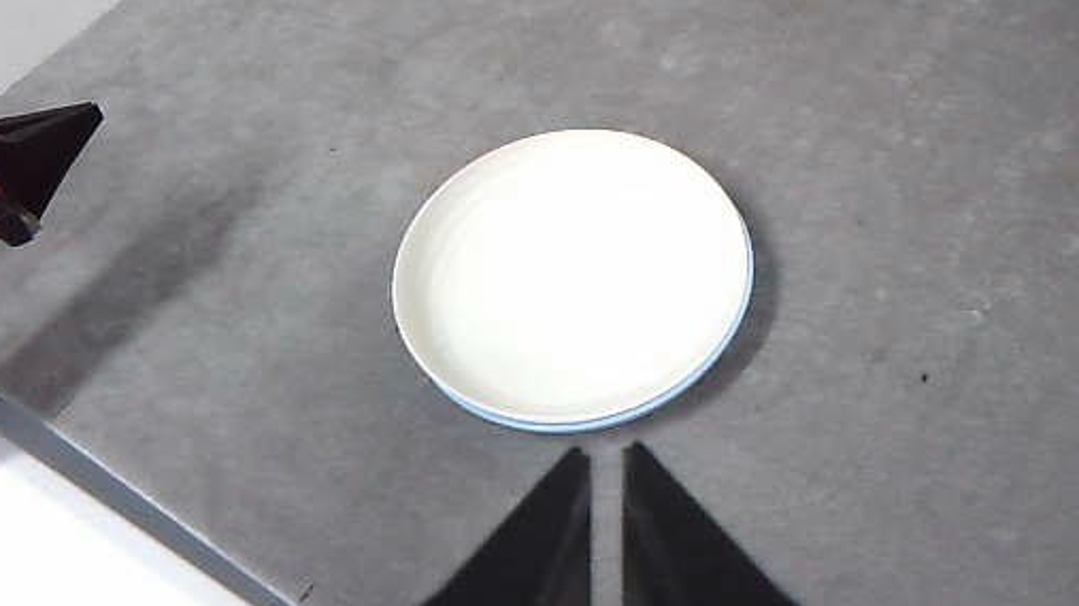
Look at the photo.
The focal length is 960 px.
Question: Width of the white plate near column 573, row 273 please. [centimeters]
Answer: About 20.0 centimeters.

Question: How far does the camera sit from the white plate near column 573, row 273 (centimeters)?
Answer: About 56.6 centimeters.

